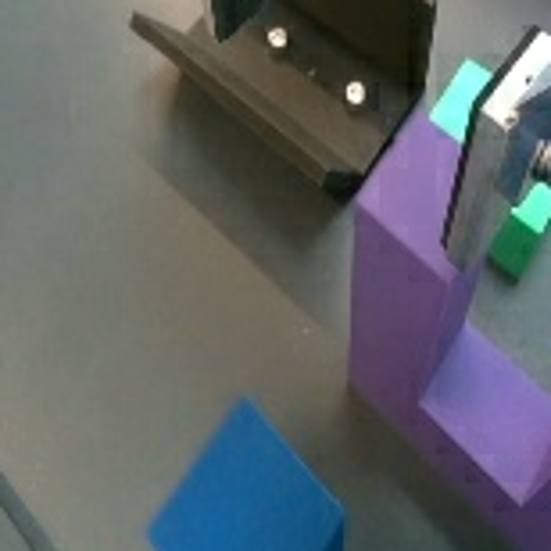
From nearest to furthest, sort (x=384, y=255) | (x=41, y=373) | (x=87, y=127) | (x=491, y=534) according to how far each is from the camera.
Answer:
(x=384, y=255)
(x=491, y=534)
(x=41, y=373)
(x=87, y=127)

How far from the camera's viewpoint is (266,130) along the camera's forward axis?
239mm

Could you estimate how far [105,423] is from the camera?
0.237 m

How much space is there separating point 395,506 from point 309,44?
18.2cm

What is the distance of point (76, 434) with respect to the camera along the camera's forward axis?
0.237m

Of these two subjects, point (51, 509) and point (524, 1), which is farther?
point (524, 1)

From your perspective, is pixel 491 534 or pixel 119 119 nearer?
pixel 491 534

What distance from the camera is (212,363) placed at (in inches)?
9.55

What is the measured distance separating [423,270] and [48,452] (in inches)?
6.68

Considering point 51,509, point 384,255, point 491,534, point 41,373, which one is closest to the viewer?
point 384,255

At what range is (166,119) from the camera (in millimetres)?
294

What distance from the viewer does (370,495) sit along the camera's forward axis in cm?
21.6

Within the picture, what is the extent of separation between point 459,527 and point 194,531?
5.00 inches

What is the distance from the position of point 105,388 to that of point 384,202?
14.9 centimetres

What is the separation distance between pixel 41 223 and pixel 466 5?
0.800 feet

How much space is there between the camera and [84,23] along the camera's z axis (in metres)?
0.327

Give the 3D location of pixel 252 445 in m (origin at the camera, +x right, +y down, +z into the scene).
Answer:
(-0.005, 0.028, 0.125)

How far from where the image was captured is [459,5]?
12.00 inches

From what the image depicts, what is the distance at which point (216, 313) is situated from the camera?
0.251 m

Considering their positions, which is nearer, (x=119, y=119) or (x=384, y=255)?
(x=384, y=255)

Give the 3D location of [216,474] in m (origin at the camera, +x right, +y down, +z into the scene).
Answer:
(-0.012, 0.032, 0.124)

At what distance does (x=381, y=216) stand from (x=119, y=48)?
0.226 meters

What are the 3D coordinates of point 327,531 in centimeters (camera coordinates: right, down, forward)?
(1.1, 3.9, 11.7)
